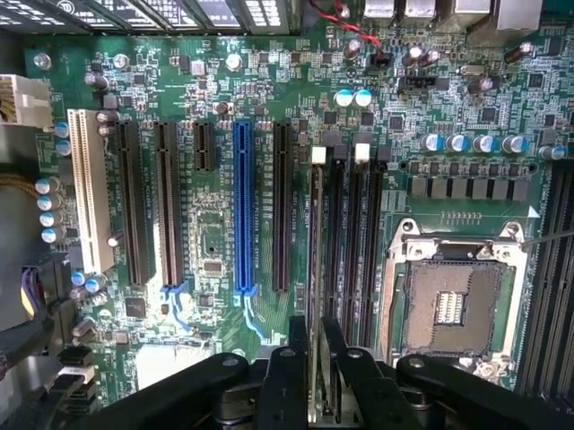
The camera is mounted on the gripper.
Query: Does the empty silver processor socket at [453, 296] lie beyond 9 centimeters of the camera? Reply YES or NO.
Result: YES
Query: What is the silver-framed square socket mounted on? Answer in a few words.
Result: On the green circuit board
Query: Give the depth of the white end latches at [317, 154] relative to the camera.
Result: 16.9 centimeters
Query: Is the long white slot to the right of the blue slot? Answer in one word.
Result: No
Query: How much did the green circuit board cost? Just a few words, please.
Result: Can't tell from the photo
